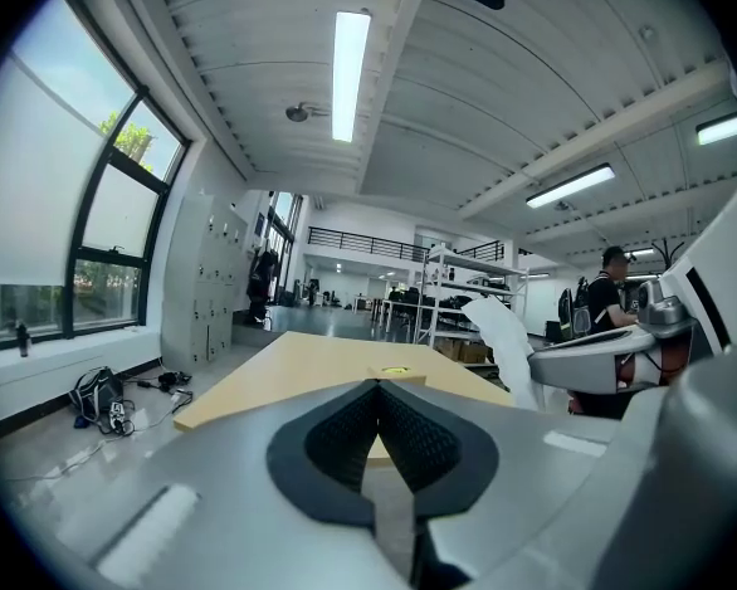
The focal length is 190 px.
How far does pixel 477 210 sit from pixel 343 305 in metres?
4.162

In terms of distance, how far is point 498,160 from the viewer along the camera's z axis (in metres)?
1.686

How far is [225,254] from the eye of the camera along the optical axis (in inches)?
76.56

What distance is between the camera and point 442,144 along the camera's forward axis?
1.704 metres

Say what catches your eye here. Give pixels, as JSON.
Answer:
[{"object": "box", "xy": [391, 375]}]

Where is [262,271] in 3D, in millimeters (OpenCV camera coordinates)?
(-1774, -393, 2948)

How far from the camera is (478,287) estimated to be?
275.0cm

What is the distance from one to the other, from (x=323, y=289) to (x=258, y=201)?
2936mm

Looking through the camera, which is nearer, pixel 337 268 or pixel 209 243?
pixel 209 243

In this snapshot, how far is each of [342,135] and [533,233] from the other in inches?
166.44

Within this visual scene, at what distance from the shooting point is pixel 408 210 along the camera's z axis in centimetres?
301.0

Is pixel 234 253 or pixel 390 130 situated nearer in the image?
pixel 390 130

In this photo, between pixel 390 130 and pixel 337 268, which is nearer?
pixel 390 130

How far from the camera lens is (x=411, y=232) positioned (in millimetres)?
5337

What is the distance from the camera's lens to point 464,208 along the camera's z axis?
2.956 meters

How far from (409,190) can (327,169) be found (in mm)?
1333

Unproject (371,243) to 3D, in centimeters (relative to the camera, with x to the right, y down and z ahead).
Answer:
(8.2, -143.7, 516.8)

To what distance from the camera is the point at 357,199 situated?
2.881 meters
